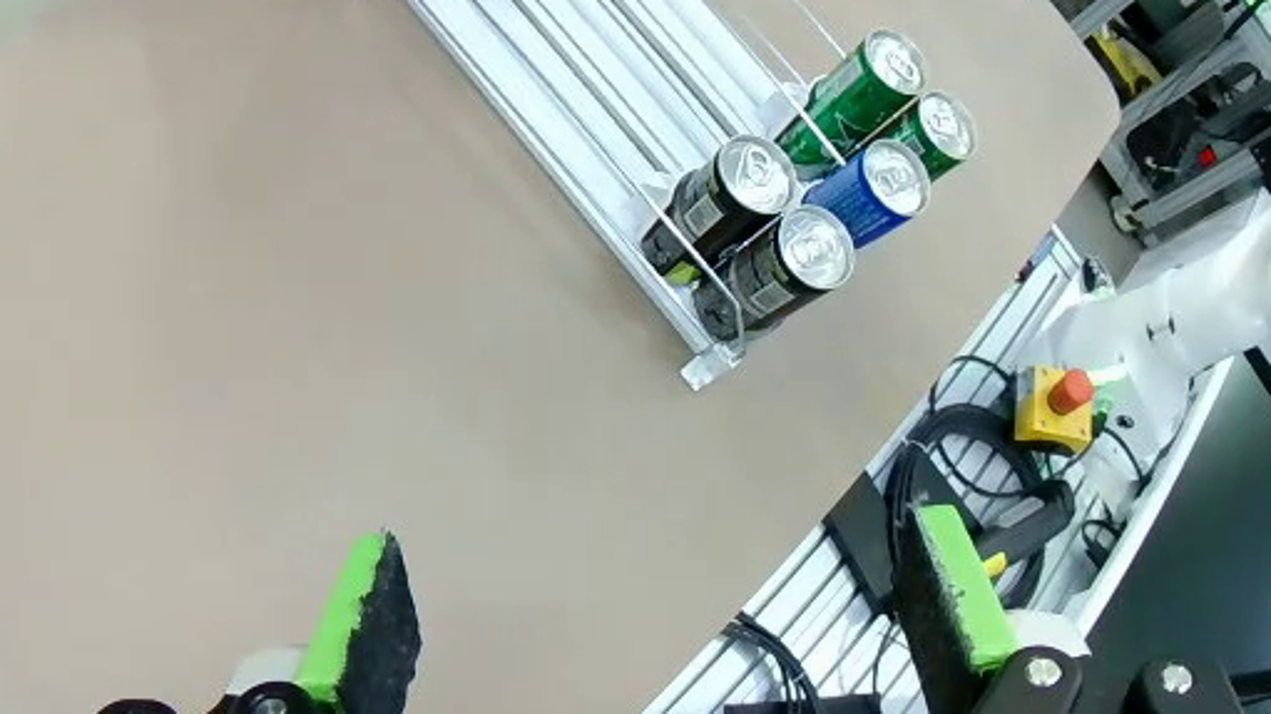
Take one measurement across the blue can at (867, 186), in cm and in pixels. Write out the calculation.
True size ≈ 4.7 cm
Edge pixels: (849, 163), (896, 224)
Size in pixels = √((896 − 849)² + (224 − 163)²) = 77 px
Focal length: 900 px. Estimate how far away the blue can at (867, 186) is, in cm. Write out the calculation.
Depth = focal length × true size ÷ size in pixels = 900 × 4.7 ÷ 77 = 54.9 cm
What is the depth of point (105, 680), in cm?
40.7
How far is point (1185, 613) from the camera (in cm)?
79.9
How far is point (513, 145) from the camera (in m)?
0.602
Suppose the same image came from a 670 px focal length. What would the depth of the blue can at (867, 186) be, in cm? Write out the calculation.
Depth = focal length × true size ÷ size in pixels = 670 × 4.7 ÷ 77 = 40.9 cm
